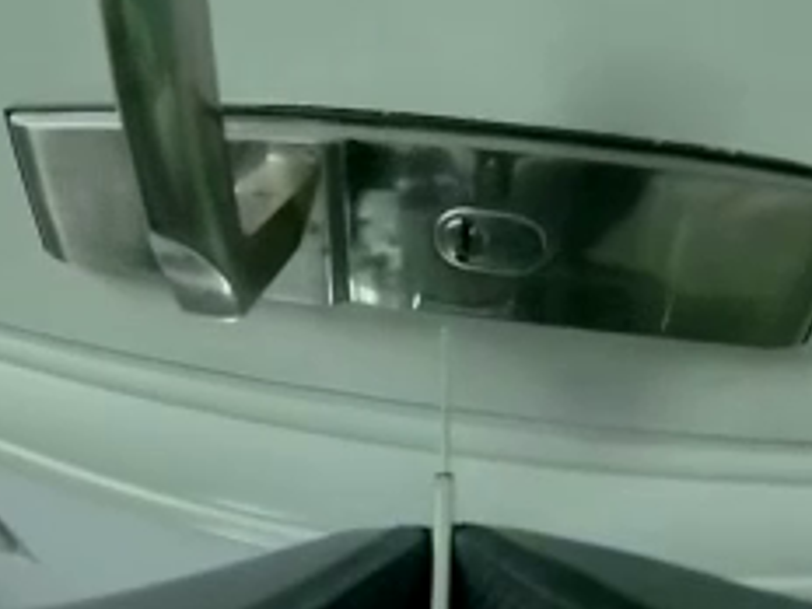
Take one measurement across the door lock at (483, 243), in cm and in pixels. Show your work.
Physical span ≈ 3.7 cm
Edges: (435, 243), (547, 243)
Span in the image = 547 − 435 = 112 px
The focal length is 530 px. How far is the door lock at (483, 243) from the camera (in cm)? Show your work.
Distance from the camera = focal length × physical span / span in the image = 530 × 3.7 / 112 = 17.5 cm
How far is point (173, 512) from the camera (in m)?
0.278
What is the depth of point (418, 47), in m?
0.154
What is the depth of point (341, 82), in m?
0.162
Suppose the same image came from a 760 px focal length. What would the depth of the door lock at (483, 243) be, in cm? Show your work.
Distance from the camera = focal length × physical span / span in the image = 760 × 3.7 / 112 = 25.1 cm
